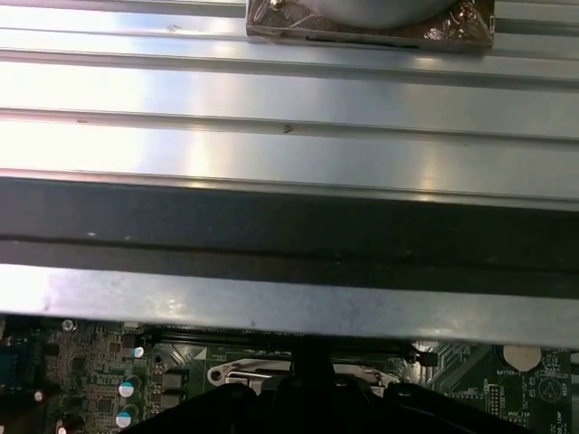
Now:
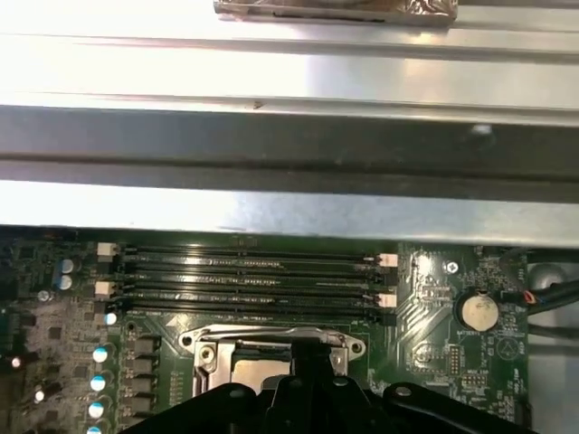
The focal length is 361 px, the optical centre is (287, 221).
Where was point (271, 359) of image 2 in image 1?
hidden
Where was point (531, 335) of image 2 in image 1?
[574, 376]
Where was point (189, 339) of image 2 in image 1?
[218, 374]
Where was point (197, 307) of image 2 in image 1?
[228, 341]
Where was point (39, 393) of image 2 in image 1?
[61, 430]
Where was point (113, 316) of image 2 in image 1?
[141, 349]
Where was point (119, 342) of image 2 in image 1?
[145, 374]
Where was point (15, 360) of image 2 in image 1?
[38, 393]
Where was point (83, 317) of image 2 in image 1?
[108, 348]
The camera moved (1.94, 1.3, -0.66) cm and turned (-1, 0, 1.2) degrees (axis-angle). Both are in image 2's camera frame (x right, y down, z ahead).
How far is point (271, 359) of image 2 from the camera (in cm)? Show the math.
In image 1: hidden, so can't triangulate
Depth ~ 19.2 cm
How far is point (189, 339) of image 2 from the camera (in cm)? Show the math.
In image 1: (218, 374)
Lens distortion: small
Corrected for the turn = (218, 374) rotated by (1, 0, -1.2) degrees = (222, 368)
Parallax in x = 222 - 189 = 33 px
Pixels from centre = 222 - 287 = -65 px
Depth = (focal length * move right - pixels from centre * move ahead) / parallax = (361 * 1.94 - (-65) * (-0.66)) / 33 = (700.34 - 42.9) / 33 = 657.44 / 33 = 19.9 cm
